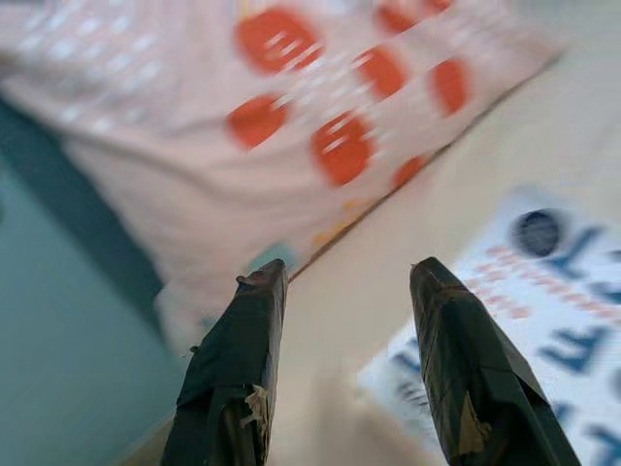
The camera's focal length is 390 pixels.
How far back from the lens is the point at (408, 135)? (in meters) 0.408 m.
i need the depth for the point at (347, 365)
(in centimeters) 29.9 cm.
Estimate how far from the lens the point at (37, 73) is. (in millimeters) 313 mm.
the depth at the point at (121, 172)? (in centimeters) 33.4 cm.
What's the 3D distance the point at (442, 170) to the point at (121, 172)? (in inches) 13.1 in.
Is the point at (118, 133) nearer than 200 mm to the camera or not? No.
